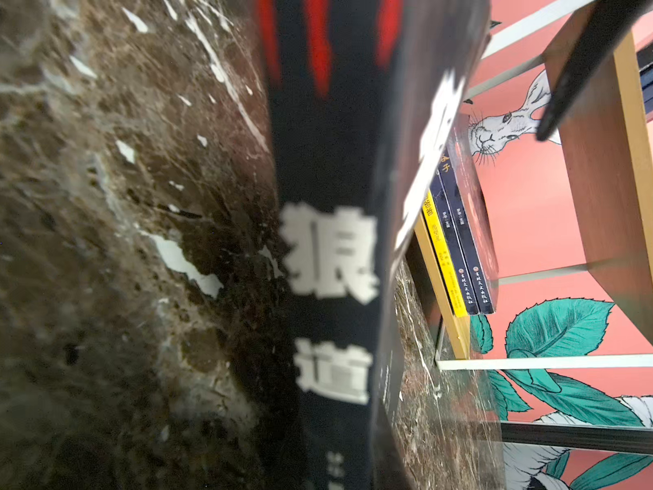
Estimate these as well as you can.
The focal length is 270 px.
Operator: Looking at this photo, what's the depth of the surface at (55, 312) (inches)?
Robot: Depth: 2.8 in.
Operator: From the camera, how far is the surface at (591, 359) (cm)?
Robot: 25.0 cm.
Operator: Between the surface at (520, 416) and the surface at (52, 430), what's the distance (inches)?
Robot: The distance is about 35.4 in.
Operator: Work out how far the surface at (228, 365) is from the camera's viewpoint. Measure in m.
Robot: About 0.105 m from the camera.
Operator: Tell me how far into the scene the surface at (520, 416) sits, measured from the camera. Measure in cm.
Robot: The depth is 66.7 cm.
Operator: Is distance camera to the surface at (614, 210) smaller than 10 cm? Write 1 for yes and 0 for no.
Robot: 0
